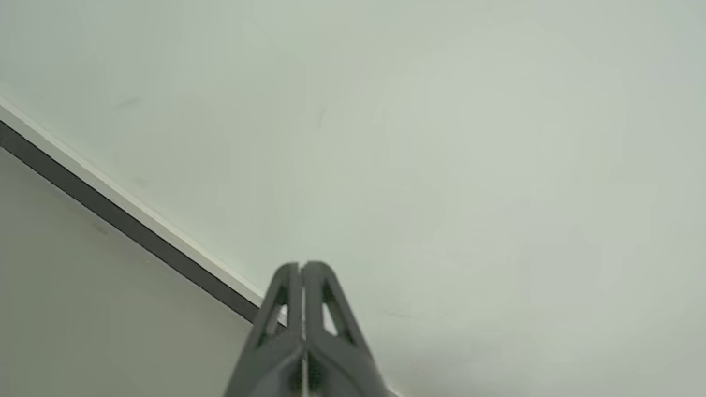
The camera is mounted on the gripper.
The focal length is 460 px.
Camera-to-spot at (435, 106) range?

0.649 m

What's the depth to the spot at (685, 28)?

0.618 m

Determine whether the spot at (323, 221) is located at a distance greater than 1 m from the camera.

No

